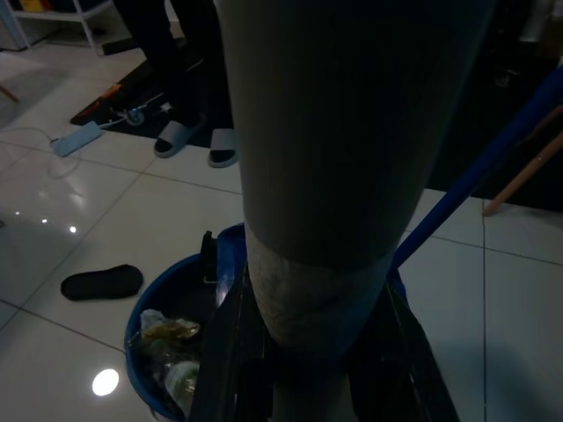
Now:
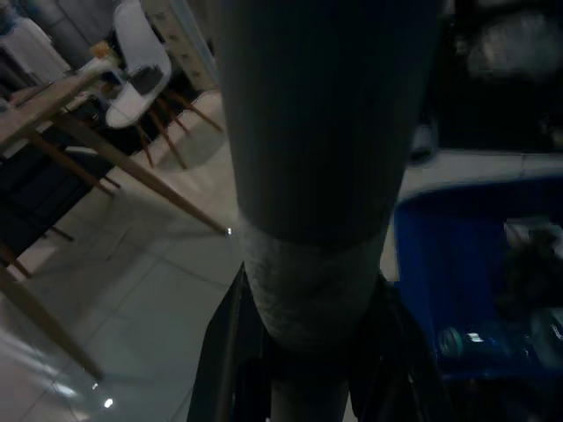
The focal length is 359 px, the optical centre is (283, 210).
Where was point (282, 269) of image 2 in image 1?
on the gripper
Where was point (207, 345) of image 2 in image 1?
on the gripper
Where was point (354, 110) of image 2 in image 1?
on the gripper
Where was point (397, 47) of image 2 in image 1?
on the gripper
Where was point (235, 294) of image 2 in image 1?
on the gripper
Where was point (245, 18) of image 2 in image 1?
on the gripper
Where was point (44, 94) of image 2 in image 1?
out of view
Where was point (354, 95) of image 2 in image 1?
on the gripper
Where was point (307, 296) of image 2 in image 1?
on the gripper
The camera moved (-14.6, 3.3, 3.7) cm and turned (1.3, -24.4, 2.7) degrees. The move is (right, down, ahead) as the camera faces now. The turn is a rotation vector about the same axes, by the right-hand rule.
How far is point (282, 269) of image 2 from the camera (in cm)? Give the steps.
Match in image 1: it moves with the camera, so can't triangulate
Depth ≈ 5.6 cm
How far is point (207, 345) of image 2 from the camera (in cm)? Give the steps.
Match in image 1: it moves with the camera, so can't triangulate
Depth ≈ 7.3 cm
